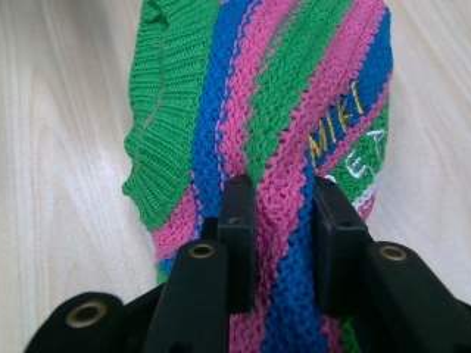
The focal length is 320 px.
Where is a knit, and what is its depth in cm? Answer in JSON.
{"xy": [261, 74], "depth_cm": 9.4}
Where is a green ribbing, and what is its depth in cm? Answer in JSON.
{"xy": [283, 81], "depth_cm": 9.2}
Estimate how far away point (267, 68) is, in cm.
9.4
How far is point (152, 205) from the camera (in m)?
0.112
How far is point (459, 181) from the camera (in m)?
0.160
